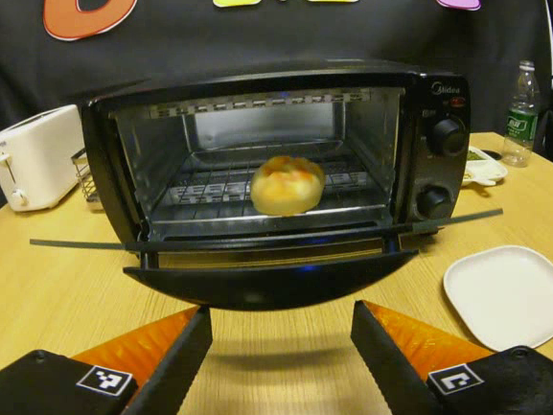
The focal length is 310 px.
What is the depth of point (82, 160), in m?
0.37
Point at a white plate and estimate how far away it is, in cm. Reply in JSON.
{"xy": [517, 300], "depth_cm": 19.7}
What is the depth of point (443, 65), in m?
0.62
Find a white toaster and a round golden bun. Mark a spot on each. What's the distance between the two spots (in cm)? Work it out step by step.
White toaster: at (32, 149), depth ≈ 34.4 cm
Round golden bun: at (287, 183), depth ≈ 25.0 cm
Difference in the image plane ≈ 38.7 cm
Depth difference = 34.4 - 25.0 = 9.4 cm
Straight-line distance = √(difference in the image plane² + depth difference²) = √(38.7² + 9.4²) = 39.8 cm
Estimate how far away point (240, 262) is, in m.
0.29
